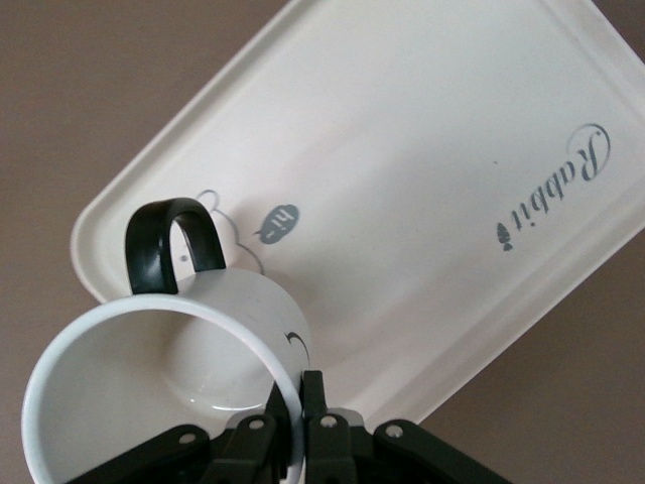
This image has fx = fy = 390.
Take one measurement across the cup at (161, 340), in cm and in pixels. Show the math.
True span ≈ 9.3 cm
Edges: (51, 342), (309, 338)
Apparent span = √((309 − 51)² + (342 − 338)²) = 258 px
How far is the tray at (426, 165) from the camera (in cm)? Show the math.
True span ≈ 22.7 cm
Edges: (249, 44), (512, 342)
Apparent span = √((512 − 249)² + (342 − 44)²) = 397 px
Distance = focal length × true span ÷ apparent span = 390 × 22.7 ÷ 397 = 22.3 cm
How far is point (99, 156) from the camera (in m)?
0.23
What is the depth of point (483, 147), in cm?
22.2
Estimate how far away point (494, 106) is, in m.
0.22
